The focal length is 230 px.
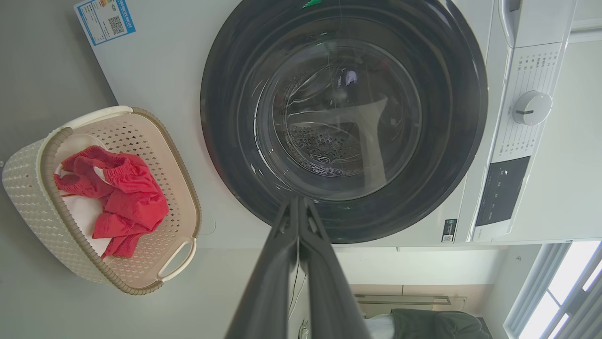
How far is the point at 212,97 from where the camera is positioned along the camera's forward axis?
36.8cm

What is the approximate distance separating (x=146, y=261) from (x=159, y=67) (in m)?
0.354

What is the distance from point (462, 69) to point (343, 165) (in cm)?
24.9

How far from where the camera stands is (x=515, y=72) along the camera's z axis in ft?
0.994

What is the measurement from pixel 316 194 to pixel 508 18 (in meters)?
0.397

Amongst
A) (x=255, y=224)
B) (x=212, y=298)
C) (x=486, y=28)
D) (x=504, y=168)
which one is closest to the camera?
(x=486, y=28)

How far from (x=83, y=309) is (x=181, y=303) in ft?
0.936

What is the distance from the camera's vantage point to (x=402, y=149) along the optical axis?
1.365 feet

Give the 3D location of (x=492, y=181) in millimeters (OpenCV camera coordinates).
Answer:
(331, -4, 390)

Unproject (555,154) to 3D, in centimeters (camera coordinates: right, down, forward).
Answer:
(41.9, -4.8, 36.0)

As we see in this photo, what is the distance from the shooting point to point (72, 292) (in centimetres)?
38.0

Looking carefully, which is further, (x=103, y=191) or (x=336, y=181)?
(x=336, y=181)

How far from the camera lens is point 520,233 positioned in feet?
1.468

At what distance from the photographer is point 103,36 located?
1.198ft

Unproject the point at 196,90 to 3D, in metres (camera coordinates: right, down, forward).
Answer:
(-0.185, -0.163, 0.400)

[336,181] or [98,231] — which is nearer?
[98,231]

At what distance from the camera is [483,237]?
0.456 metres

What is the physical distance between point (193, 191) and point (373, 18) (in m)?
0.453

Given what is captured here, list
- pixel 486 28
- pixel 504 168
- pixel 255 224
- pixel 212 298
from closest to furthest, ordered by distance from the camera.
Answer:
pixel 486 28, pixel 504 168, pixel 255 224, pixel 212 298

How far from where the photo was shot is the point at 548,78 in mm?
302

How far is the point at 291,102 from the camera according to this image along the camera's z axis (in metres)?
0.440

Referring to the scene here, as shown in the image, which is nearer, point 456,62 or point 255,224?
point 456,62

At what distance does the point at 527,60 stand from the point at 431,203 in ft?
0.790
